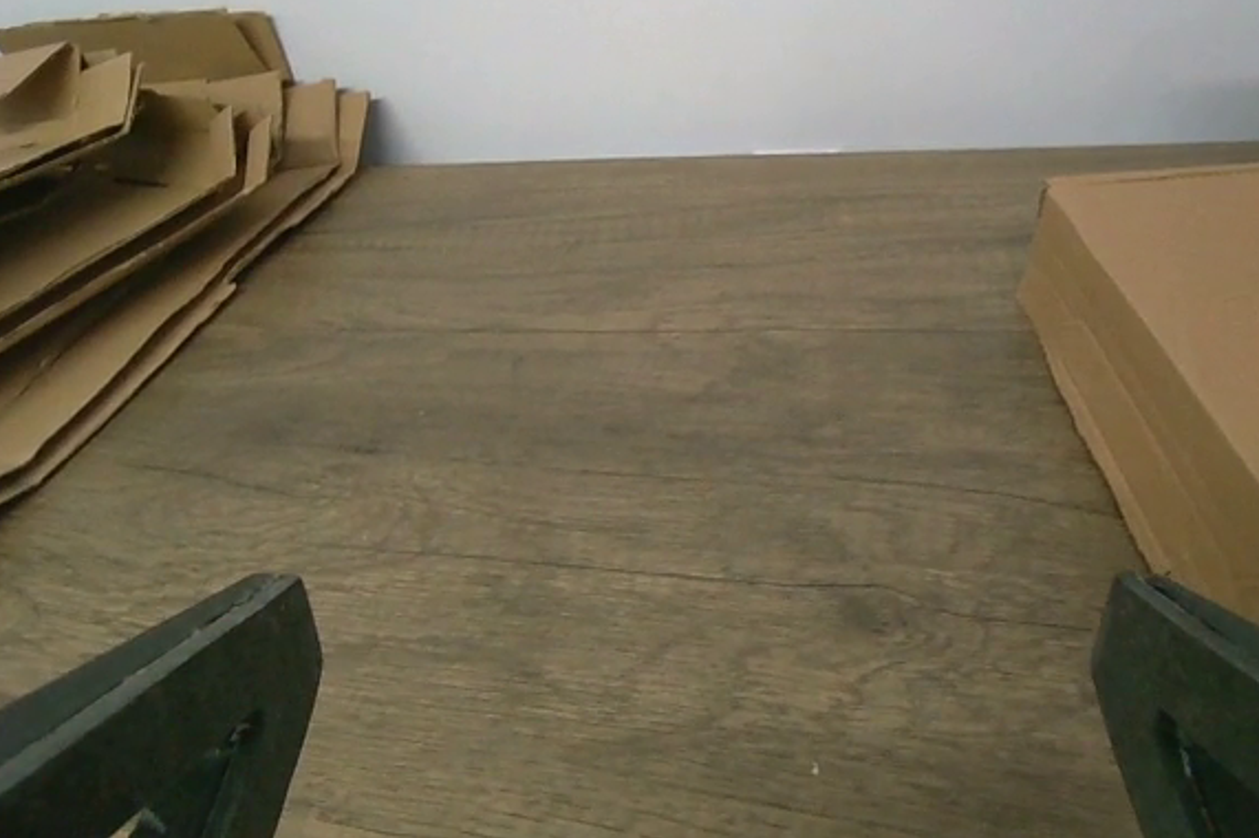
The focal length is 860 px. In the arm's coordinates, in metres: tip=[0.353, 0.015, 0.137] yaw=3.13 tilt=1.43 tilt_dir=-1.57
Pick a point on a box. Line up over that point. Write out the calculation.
Box: pixel (1216, 323)
Going straight down, the gripper lands: below the picture
Gap right in the picture ~ 0.141 m
Gap up in the picture ~ 0.145 m
Picture right, in the arm's axes = (cos(yaw), sin(yaw)) = (cos(3.13), sin(3.13)) = (-1.000, 0.012)
Picture up, in the arm's axes = (-sin(yaw), cos(yaw)) = (-0.012, -1.000)
Move = gap right * picture right + gap up * picture up = 0.141 * (-1.000, 0.012) + 0.145 * (-0.012, -1.000) = (-0.143, -0.143) m
Goal = tip + move = (0.353, 0.015) + (-0.143, -0.143) = (0.210, -0.128) m
Length of the move = sqrt((-0.143)**2 + (-0.143)**2) = 0.202 m
Lined up before moving (within 0.02 m)? 0.202 >= 0.02, so no
